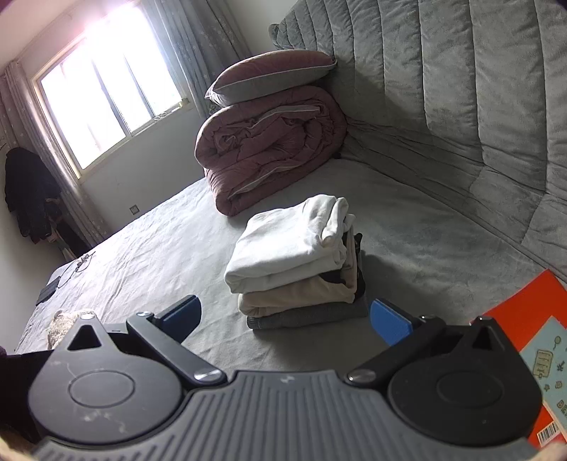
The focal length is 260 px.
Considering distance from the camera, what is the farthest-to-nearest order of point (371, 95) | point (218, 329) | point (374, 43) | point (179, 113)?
1. point (179, 113)
2. point (371, 95)
3. point (374, 43)
4. point (218, 329)

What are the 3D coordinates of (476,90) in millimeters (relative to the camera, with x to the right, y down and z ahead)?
(333, -252, 315)

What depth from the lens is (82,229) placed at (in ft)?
6.697

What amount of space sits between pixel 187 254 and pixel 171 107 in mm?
2058

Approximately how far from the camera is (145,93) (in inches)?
79.17

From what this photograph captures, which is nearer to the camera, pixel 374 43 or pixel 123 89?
pixel 374 43

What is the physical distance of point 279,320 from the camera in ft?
1.300

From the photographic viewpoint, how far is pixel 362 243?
476mm

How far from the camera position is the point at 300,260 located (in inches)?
13.03

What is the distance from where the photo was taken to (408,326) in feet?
0.278

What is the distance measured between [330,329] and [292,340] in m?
0.059

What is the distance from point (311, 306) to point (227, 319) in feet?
0.566

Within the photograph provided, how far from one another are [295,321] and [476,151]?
1.468 feet

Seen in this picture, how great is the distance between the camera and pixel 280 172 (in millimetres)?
823

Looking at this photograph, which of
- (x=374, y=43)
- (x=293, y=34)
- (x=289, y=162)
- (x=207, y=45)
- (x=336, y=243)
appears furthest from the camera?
(x=207, y=45)

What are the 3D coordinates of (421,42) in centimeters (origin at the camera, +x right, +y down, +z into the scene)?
(28.4, -40.3, 38.3)

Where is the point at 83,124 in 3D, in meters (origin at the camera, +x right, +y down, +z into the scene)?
(-2.022, -1.108, 1.893)

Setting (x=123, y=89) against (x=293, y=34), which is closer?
(x=293, y=34)

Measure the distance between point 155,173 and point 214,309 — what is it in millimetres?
2158

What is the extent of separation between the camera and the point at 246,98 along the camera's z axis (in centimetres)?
73.6

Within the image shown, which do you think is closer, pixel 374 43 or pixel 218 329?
pixel 218 329

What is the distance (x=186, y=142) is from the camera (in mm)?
2188

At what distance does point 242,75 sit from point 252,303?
0.631 meters
